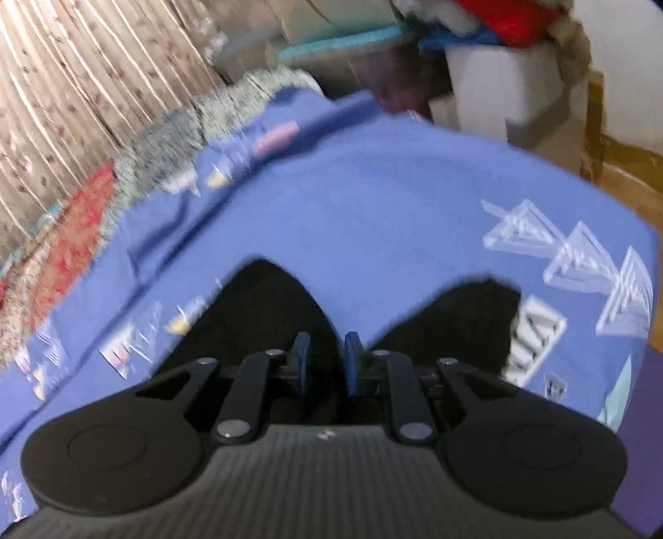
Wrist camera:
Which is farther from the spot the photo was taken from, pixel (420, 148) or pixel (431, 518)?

Pixel (420, 148)

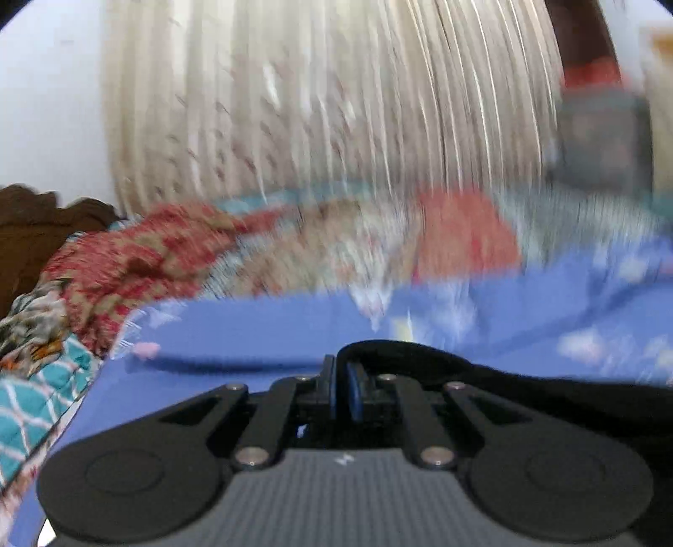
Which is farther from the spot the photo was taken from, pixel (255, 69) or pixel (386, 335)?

Pixel (255, 69)

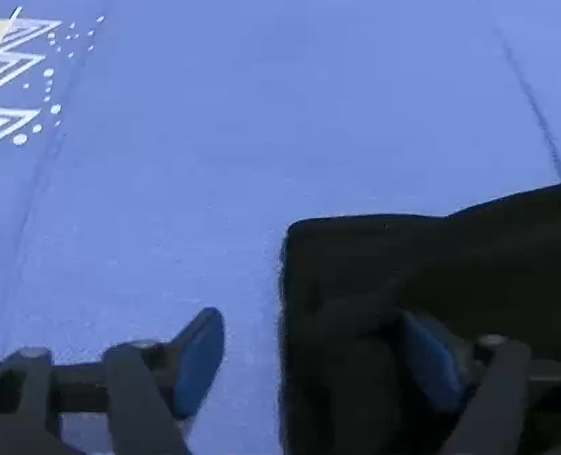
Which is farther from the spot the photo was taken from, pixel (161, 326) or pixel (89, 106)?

Pixel (89, 106)

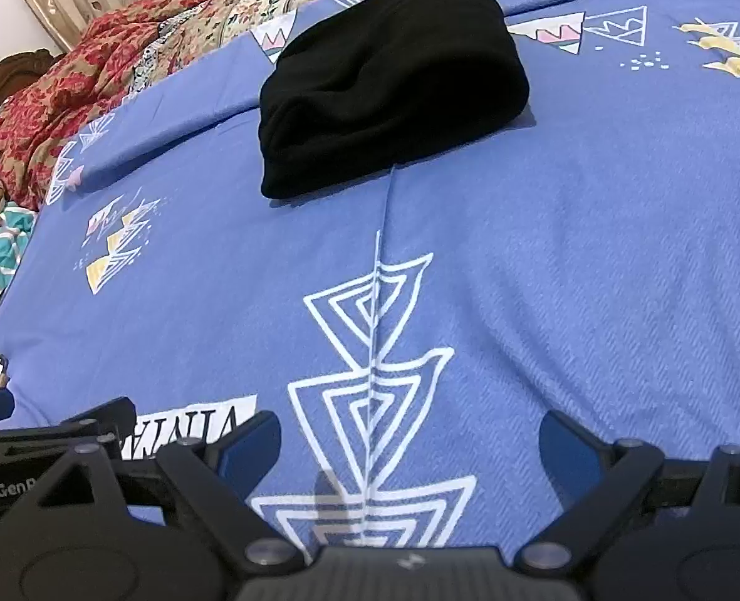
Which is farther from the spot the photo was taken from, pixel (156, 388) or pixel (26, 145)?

Pixel (26, 145)

